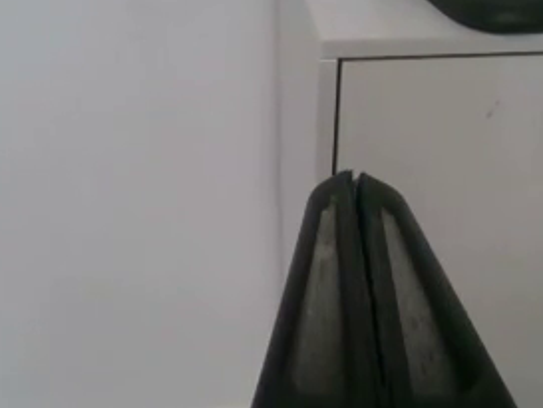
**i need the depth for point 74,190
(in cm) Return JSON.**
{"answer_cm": 71.1}

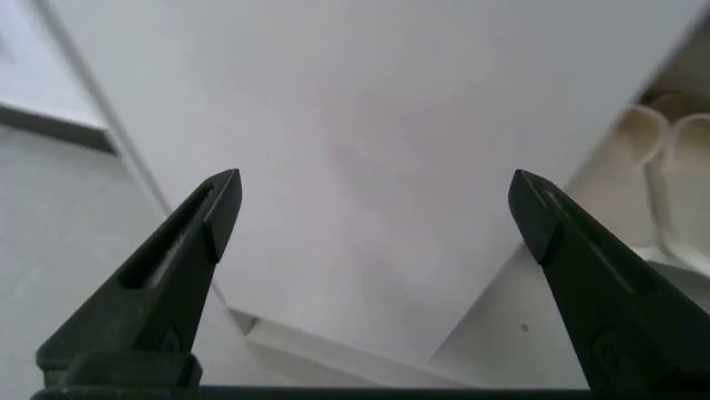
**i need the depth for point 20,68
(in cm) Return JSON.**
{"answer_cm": 67.6}

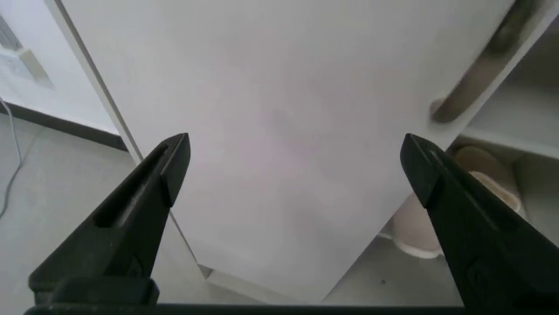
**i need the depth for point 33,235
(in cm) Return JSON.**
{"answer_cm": 75.5}

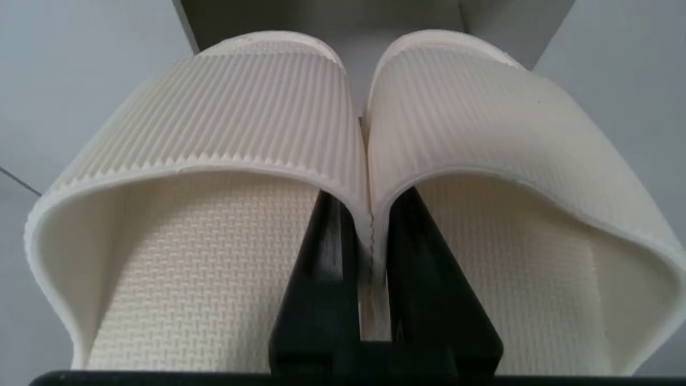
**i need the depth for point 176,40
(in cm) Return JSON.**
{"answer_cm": 23.3}

